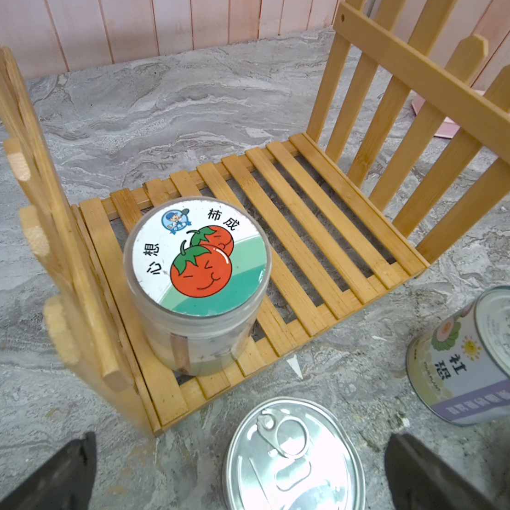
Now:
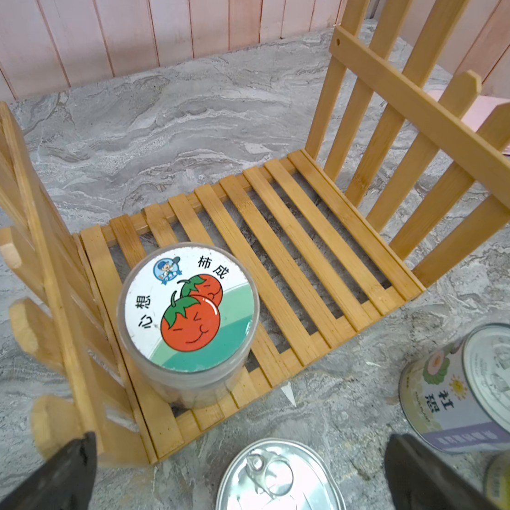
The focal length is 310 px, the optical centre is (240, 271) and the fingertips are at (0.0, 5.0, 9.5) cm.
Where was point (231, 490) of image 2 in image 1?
[241, 451]
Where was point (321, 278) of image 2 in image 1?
[326, 254]
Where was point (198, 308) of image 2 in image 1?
[208, 257]
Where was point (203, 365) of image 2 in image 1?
[215, 310]
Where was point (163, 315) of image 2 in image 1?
[172, 262]
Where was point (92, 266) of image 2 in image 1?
[92, 237]
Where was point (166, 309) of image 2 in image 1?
[176, 257]
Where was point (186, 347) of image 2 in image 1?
[196, 293]
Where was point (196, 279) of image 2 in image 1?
[206, 230]
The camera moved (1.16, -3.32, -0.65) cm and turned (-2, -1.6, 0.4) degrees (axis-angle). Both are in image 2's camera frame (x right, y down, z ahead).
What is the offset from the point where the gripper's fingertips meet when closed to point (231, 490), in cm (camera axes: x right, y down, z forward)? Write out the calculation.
Same point in image 1: (241, 451)
Lens distortion: small
Corrected for the turn = (241, 451) rotated by (2, 1.6, -0.4) degrees = (251, 437)
Disparity in y = 437 − 490 = -53 px
Pixels from centre = 437 − 271 = 166 px
Depth = (focal length × move down − pixels from centre × move ahead) / disparity = (310 × (-3.32) − 166 × (-0.65)) / (-53) = (-1029.2 − (-107.9)) / (-53) = -921.3 / (-53) = 17.4 cm
Right of the camera ≈ -0.5 cm
Down from the camera ≈ 11.6 cm
From the fingertips = (right, down, depth) − fingertips = (-0.5, 11.6, 17.4) − (0.0, 5.0, 9.5) = (-0.5, 6.6, 7.9) cm
Between the fingers? no
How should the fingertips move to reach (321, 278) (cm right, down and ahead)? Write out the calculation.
Same point in image 1: (326, 254)
Lens distortion: small
Corrected for the turn = (326, 254) rotated by (2, 1.6, -0.4) degrees = (335, 242)
Disparity in y = 242 − 278 = -36 px
Pixels from centre = 242 − 271 = -29 px
Depth = (focal length × move down − pixels from centre × move ahead) / disparity = (310 × (-3.32) − (-29) × (-0.65)) / (-36) = (-1029.2 − 18.85) / (-36) = -1048.05 / (-36) = 29.1 cm
Right of the camera = (x − centre x) × depth / focal length = (321 − 240) × 29.1 / 310 = 7.6 cm
Down from the camera = (y − centre y) × depth / focal length = (278 − 271) × 29.1 / 310 = 0.7 cm
From the fingertips = (right, down, depth) − fingertips = (7.6, 0.7, 29.1) − (0.0, 5.0, 9.5) = (7.6, -4.3, 19.6) cm
Between the fingers? no
